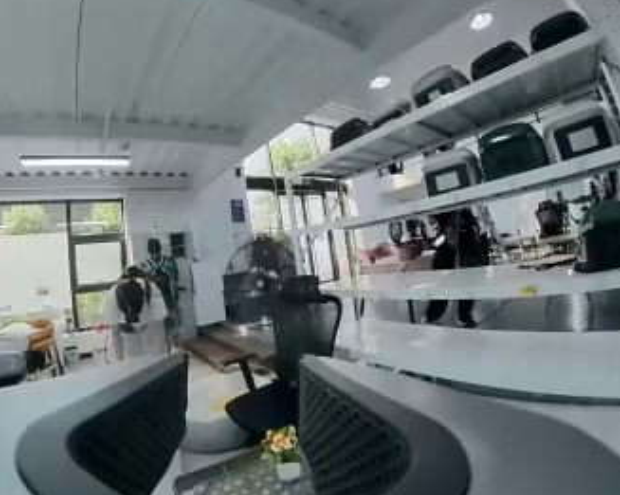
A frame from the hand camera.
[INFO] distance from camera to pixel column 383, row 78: 6.52 m
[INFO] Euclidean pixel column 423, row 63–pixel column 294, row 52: 5.41 m
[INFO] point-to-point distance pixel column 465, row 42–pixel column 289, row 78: 5.15 m
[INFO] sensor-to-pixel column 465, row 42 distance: 5.01 m
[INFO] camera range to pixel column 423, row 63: 5.86 m
